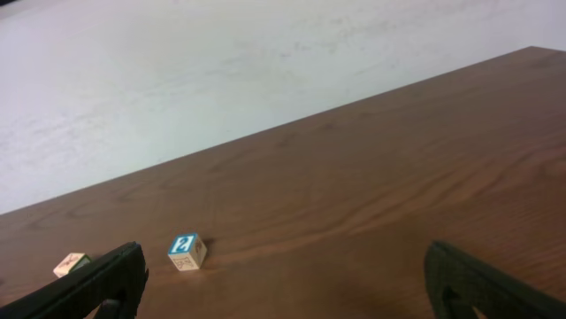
is the block @ x=187, y=251 more right than the gripper fingers Answer: no
In the direction the gripper is pointing, how far off is the block @ x=187, y=251? Answer: Looks like 7.1 inches.
